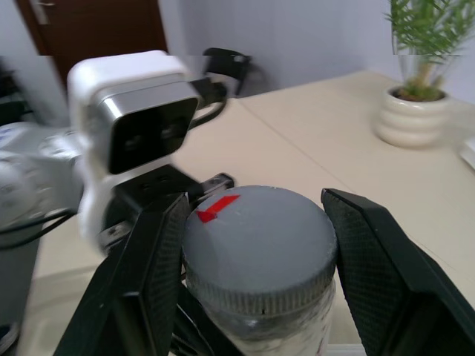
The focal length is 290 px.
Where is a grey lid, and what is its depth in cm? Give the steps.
Position in the image: (264, 256)
Opposite edges: (183, 250), (336, 250)
Apparent span = 336 - 183 = 153 px
Real span: about 4.3 cm
Distance = focal length * real span / apparent span = 290 * 4.3 / 153 = 8.2 cm
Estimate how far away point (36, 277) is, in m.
0.313
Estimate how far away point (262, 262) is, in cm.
7.8
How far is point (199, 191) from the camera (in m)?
0.147
